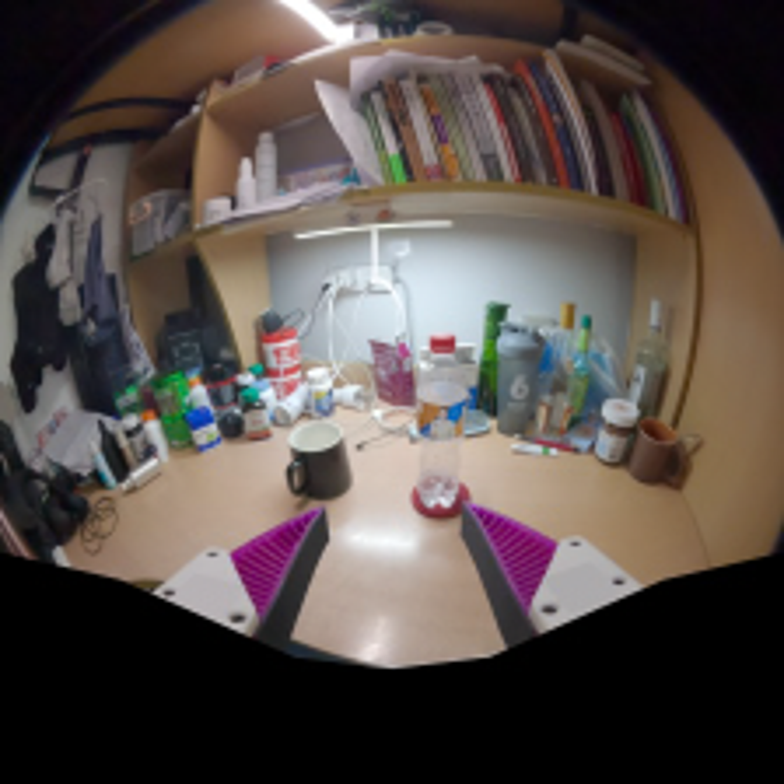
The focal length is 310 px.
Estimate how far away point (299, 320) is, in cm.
95.4
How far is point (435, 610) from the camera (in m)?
0.282
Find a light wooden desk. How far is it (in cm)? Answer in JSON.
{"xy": [386, 579], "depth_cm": 32.8}
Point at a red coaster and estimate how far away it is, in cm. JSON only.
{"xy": [439, 512], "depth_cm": 42.1}
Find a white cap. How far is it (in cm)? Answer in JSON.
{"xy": [617, 411], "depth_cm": 46.5}
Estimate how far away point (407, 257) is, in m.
0.800
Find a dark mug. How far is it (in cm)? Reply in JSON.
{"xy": [320, 460], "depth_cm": 44.2}
